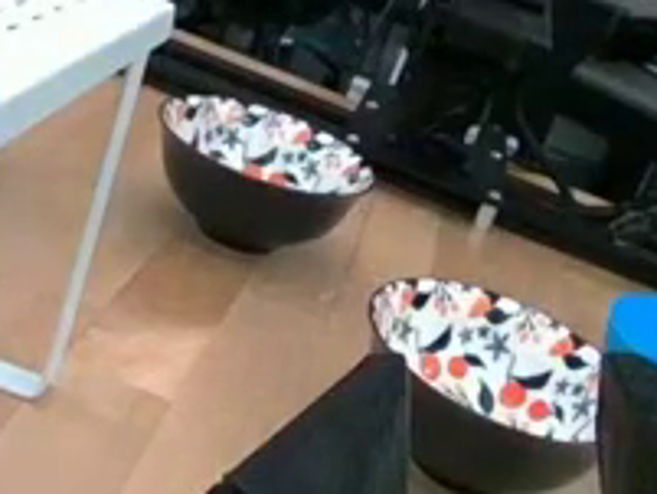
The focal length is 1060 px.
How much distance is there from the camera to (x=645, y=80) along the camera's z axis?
1210 mm

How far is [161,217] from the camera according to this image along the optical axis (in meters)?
0.579

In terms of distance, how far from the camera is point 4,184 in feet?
1.804

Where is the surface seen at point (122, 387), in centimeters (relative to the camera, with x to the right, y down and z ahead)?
(-8.1, 5.5, 42.5)

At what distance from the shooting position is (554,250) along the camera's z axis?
77.2 cm

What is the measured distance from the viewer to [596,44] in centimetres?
116.5

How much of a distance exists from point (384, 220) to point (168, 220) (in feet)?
0.554

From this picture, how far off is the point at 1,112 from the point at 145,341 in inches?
9.64

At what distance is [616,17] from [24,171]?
79.8cm

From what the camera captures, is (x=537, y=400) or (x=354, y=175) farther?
(x=354, y=175)

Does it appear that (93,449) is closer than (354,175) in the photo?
Yes

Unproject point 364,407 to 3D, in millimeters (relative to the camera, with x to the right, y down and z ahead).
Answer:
(3, 13, 90)

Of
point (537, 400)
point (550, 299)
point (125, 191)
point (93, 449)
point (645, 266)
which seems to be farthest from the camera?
point (645, 266)

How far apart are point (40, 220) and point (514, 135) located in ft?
1.220

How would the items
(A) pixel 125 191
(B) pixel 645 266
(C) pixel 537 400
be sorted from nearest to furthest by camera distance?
(C) pixel 537 400 < (A) pixel 125 191 < (B) pixel 645 266

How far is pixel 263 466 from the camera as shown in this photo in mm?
79

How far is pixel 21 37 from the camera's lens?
26.7 cm

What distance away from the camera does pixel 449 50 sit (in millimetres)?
727

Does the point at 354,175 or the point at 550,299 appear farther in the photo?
the point at 550,299

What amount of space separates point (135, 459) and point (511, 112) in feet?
1.487

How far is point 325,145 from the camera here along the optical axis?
627mm

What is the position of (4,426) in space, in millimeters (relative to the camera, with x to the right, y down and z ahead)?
(-113, 63, 381)
